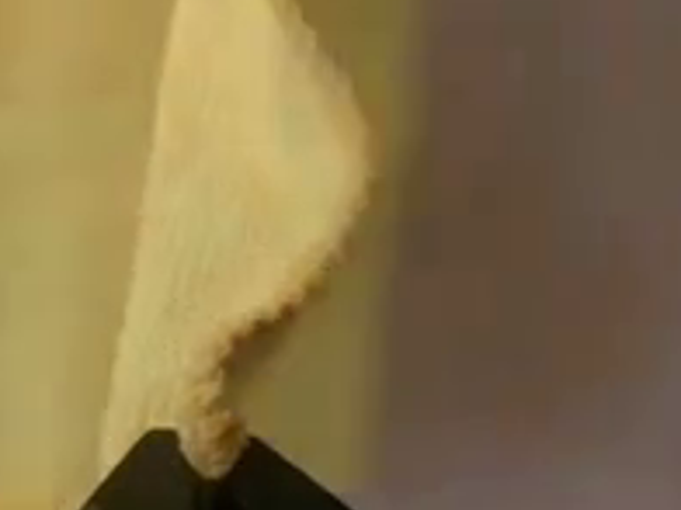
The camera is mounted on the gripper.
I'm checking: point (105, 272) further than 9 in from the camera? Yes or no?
No
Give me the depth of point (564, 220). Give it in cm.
About 17.7 cm
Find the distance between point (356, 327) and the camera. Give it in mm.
About 177 mm
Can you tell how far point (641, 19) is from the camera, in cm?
About 17.5 cm
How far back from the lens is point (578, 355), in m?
About 0.179 m
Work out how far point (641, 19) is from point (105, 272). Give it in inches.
About 3.4 in
